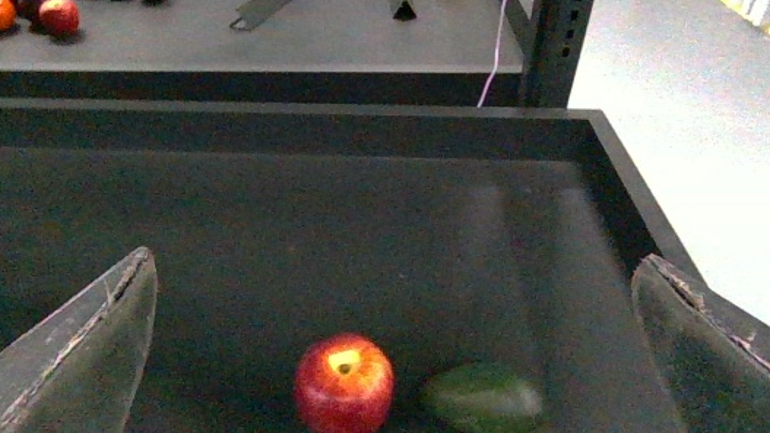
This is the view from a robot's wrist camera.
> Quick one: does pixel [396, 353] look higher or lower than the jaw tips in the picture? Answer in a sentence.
In the picture, pixel [396, 353] appears lower than the jaw tips.
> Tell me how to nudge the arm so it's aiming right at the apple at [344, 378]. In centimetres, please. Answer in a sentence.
Depth aside, aligning with the apple at [344, 378] needs a move of 1.1 cm to the left and 31.7 cm down.
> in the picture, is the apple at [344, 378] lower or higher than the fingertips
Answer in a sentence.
In the picture, the apple at [344, 378] appears lower than the fingertips.
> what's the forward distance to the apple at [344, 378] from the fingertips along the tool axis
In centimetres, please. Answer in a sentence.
Along the tool axis, the apple at [344, 378] sits beyond the tool tip by 22.5 cm.
